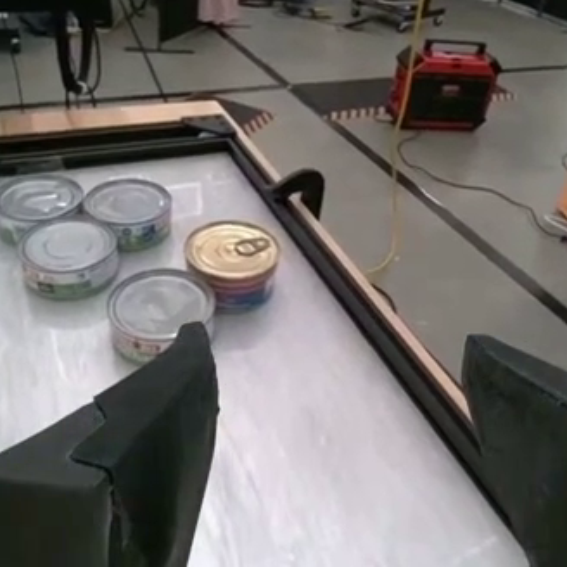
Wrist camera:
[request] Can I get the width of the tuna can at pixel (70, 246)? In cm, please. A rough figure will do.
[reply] Approximately 8 cm.
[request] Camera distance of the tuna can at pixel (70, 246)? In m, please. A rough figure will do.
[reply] Approximately 0.50 m.
